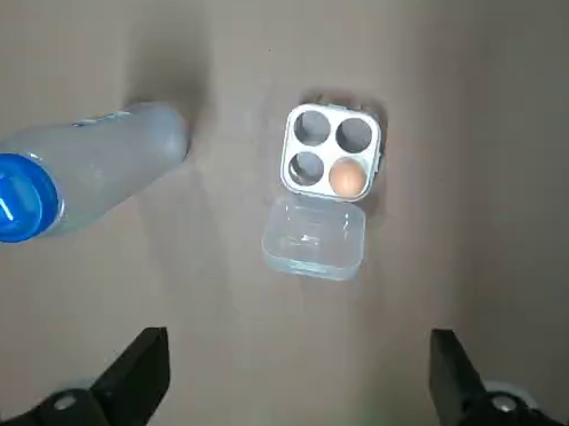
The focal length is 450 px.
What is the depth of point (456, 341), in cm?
12.5
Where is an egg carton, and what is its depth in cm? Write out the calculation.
Pixel: (325, 134)
Edges: (284, 145), (379, 159)
Size in the image = sqrt((379 - 284)**2 + (159 - 145)**2) = 96 px
Physical size ~ 10.8 cm
Distance from the camera = focal length * physical size / size in the image = 450 * 10.8 / 96 = 50.6 cm
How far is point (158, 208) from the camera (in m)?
0.56
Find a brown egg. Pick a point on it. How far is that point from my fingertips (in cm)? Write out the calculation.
Where the fingertips would meet: at (302, 336), depth ~ 15.6 cm
Brown egg: at (348, 179), depth ~ 47.9 cm
Forward = object depth - fingertip depth = 47.9 - 15.6 = 32.3 cm
Right of the fingertips ~ 3.3 cm
Down from the fingertips ~ -6.4 cm
Distance = sqrt(forward**2 + right**2 + down**2) = sqrt(32.3**2 + 3.3**2 + (-6.4)**2) = 33.1 cm
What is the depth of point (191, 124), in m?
0.53
